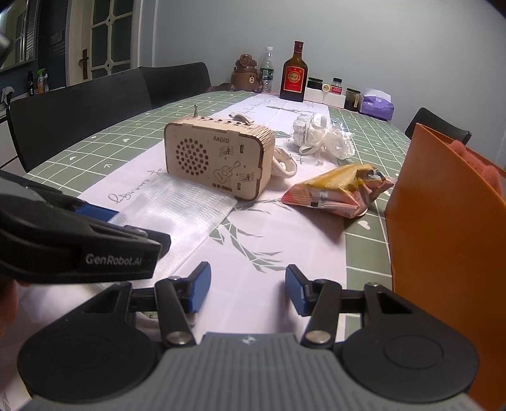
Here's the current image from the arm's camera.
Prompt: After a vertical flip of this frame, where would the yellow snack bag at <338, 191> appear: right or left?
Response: Right.

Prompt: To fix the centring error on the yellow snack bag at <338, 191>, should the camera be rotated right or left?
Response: Right.

